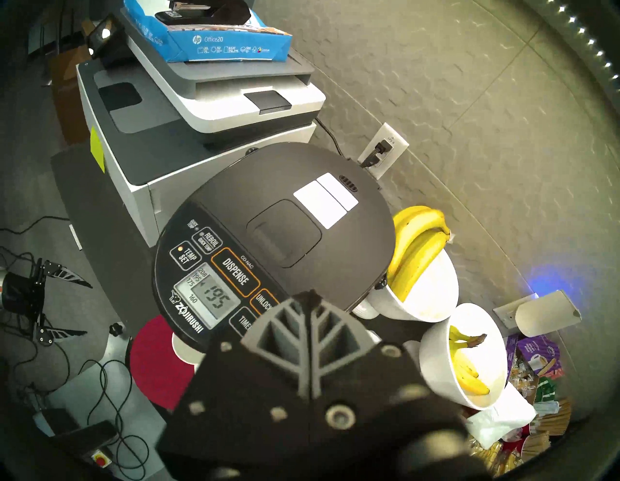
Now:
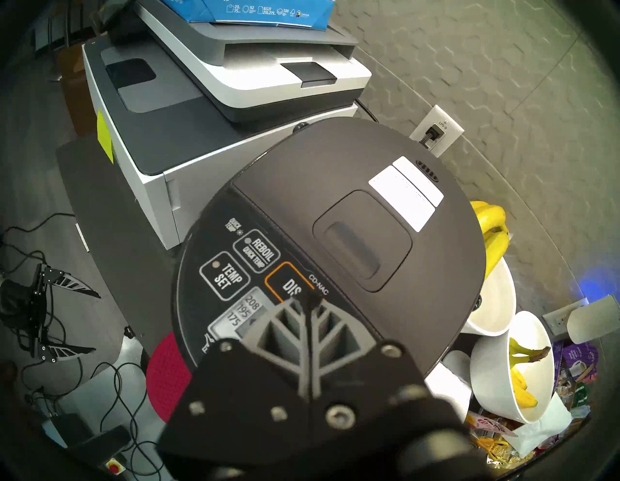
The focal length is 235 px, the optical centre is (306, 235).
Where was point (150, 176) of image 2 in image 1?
[137, 186]
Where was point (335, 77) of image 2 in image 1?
[290, 104]
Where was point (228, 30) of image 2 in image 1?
[200, 68]
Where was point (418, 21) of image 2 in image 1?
[370, 48]
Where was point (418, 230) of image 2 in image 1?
[328, 227]
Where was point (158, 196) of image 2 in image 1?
[144, 203]
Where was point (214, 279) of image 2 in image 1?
[178, 258]
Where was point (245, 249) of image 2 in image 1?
[199, 239]
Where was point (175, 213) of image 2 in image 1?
[157, 216]
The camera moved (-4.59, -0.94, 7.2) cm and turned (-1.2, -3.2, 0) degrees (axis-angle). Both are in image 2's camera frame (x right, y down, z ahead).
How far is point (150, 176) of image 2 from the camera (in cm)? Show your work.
Same point in image 1: (137, 186)
Lens distortion: too large to triangulate
Depth ≈ 24.1 cm
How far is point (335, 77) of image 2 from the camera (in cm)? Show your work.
Same point in image 1: (290, 104)
Lens distortion: too large to triangulate
Depth ≈ 31.3 cm
